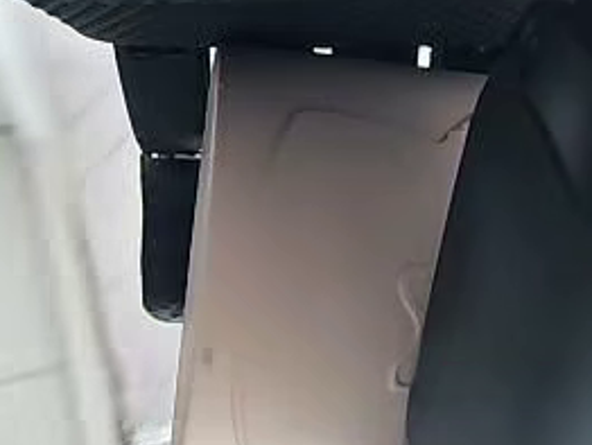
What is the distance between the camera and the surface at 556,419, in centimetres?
About 6 centimetres.
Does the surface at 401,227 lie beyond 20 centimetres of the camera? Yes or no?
No.
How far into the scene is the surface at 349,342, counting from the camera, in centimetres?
About 9 centimetres.
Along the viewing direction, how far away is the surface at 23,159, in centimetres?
About 104 centimetres.
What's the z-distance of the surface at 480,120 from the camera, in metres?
About 0.07 metres.
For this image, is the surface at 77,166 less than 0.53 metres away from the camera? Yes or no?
No.
